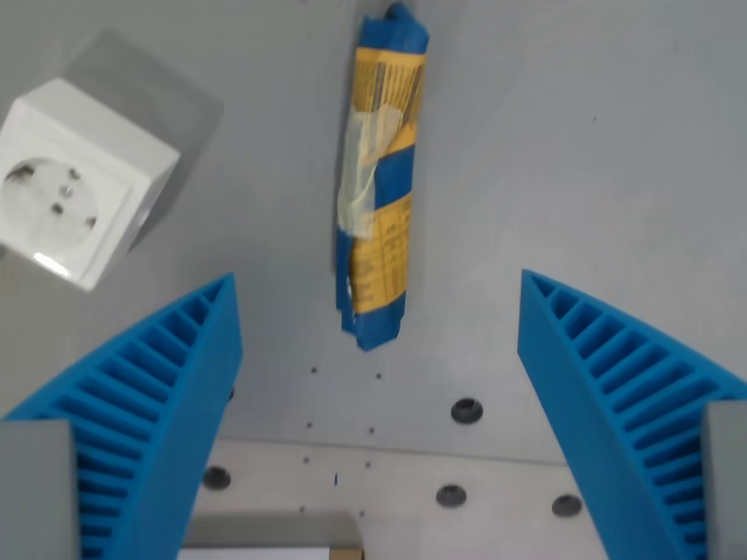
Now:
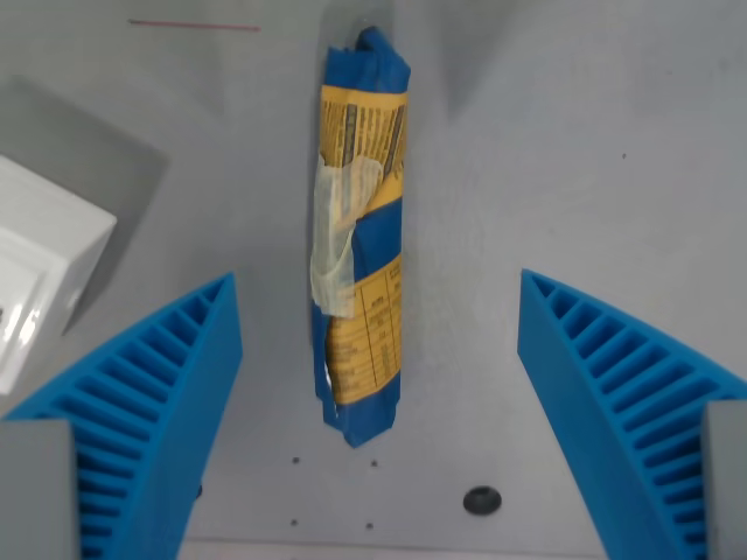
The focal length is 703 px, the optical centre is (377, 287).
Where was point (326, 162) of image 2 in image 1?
[357, 109]
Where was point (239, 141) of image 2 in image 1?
[284, 93]
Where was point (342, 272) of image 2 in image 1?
[366, 200]
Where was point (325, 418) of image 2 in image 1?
[343, 325]
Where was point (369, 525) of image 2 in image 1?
[371, 429]
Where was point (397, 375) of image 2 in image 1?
[403, 294]
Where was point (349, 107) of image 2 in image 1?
[380, 64]
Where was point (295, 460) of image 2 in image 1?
[313, 370]
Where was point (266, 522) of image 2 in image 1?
[285, 423]
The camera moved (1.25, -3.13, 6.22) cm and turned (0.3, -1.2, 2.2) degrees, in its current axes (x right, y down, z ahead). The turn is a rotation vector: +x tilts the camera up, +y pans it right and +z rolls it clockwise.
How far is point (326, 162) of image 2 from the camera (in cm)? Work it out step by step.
Same point in image 1: (357, 109)
Lens distortion: small
With the camera's turn undone = (357, 109) rotated by (-0.3, 1.2, -2.2) degrees = (365, 114)
Parallax in y = 114 - 162 = -48 px
Pixels from centre = 114 - 287 = -173 px
Depth = (focal length · move down - pixels from centre · move ahead) / parallax = (703 · (-3.13) - (-173) · 6.22) / (-48) = (-2200.39 - (-1076.06)) / (-48) = -1124.33 / (-48) = 23.4 cm
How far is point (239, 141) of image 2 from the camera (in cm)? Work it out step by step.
Same point in image 1: (284, 93)
Lens distortion: small
With the camera's turn undone = (284, 93) rotated by (-0.3, 1.2, -2.2) degrees = (292, 101)
Parallax in x = 292 - 239 = 53 px
Pixels from centre = 292 - 377 = -85 px
Depth = (focal length · move right - pixels from centre · move ahead) / parallax = (703 · 1.25 - (-85) · 6.22) / 53 = (878.75 - (-528.7)) / 53 = 1407.45 / 53 = 26.6 cm
